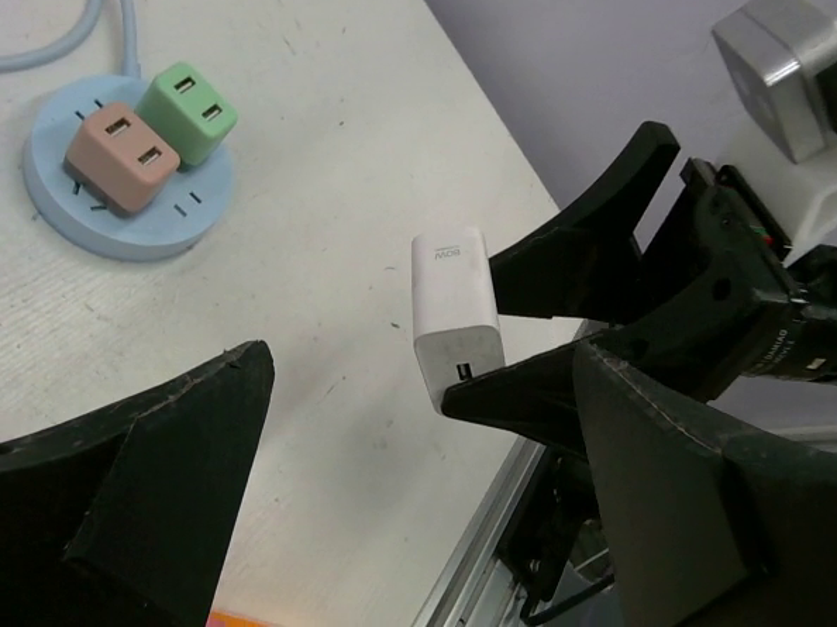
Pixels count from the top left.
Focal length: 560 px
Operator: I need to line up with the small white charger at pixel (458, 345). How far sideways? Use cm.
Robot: 1.2 cm to the right to line up with the small white charger at pixel (458, 345).
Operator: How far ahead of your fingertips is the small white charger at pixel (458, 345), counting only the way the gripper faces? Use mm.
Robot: I'd say 30 mm.
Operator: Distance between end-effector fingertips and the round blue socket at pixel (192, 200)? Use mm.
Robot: Around 227 mm, I'd say.
